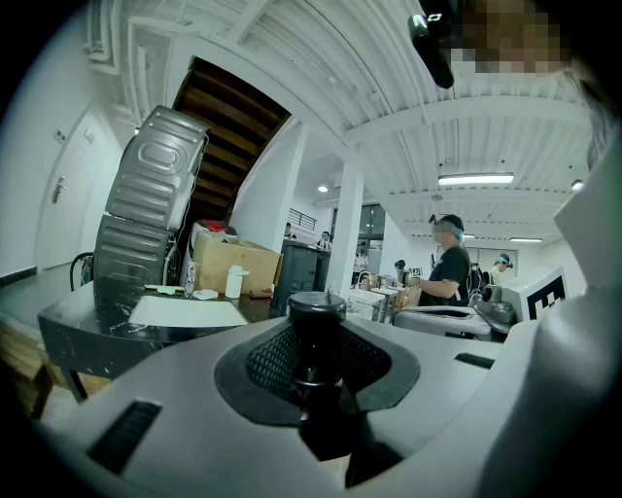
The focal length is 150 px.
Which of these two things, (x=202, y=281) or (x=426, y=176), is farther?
(x=426, y=176)

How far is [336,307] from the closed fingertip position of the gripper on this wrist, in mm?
19

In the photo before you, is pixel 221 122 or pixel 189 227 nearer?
pixel 221 122

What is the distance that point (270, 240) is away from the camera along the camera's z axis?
1.317 meters

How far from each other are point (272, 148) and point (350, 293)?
2418mm

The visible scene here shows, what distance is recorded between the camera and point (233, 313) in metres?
0.605

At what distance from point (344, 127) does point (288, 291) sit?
7.189ft

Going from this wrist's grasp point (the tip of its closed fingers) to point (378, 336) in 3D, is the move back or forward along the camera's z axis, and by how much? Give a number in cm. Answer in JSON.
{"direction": "back", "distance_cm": 3.8}

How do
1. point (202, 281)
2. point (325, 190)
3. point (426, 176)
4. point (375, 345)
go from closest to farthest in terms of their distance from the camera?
point (375, 345), point (202, 281), point (426, 176), point (325, 190)

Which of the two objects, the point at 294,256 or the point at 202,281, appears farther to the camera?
the point at 294,256

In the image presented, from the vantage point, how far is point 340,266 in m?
1.757

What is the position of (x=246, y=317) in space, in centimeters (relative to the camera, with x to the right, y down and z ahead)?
(-30.2, 34.0, 60.1)

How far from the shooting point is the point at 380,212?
579.3 centimetres

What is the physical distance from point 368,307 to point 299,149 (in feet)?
5.916

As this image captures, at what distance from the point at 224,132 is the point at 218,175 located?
0.636 metres

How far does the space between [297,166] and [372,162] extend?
156.4cm

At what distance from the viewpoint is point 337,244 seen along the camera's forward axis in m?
1.855

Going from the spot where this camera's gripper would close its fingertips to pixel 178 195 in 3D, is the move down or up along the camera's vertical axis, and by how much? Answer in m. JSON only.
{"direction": "up", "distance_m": 0.391}

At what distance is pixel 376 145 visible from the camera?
1836 millimetres

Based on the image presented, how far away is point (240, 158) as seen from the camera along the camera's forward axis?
70.88 inches

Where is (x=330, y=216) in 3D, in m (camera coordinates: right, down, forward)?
(1.010, -1.467, 7.659)

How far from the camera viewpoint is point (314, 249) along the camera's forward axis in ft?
5.649

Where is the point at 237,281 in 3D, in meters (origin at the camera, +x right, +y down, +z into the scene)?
(-0.429, 0.218, 0.780)

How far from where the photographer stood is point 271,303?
33.20 inches

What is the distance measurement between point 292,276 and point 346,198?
4.053ft

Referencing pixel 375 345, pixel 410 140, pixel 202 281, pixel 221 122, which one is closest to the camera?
pixel 375 345

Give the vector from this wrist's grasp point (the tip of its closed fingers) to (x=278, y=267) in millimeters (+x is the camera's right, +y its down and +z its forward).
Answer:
(-266, 132, 996)
